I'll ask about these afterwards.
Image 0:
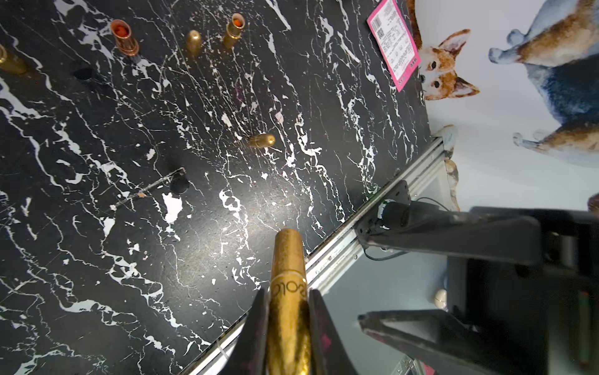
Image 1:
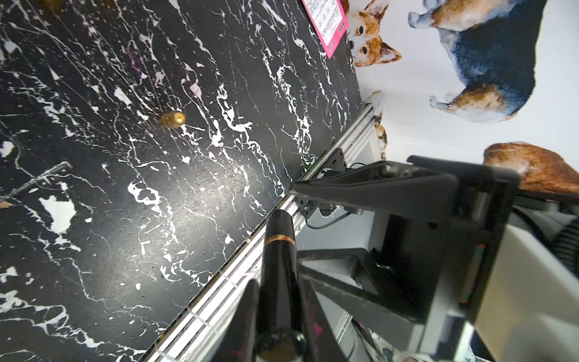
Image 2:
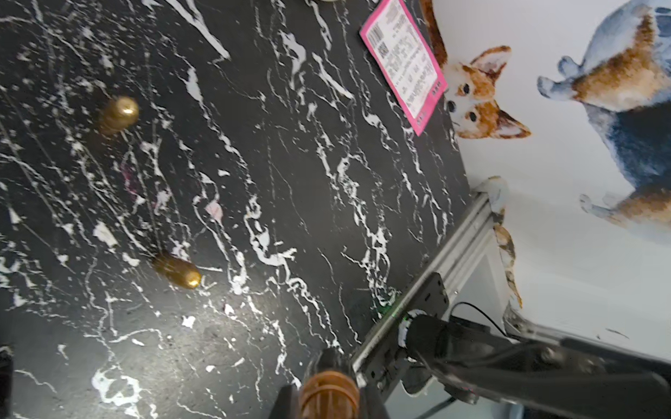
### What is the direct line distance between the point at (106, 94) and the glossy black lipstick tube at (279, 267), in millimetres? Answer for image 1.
About 283 mm apart.

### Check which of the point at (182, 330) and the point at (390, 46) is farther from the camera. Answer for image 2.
The more distant is the point at (390, 46).

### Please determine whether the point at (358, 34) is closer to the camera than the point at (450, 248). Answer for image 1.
no

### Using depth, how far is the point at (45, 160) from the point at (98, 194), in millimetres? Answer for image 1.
Estimated: 56 mm.

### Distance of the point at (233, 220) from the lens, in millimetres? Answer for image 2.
362 mm.

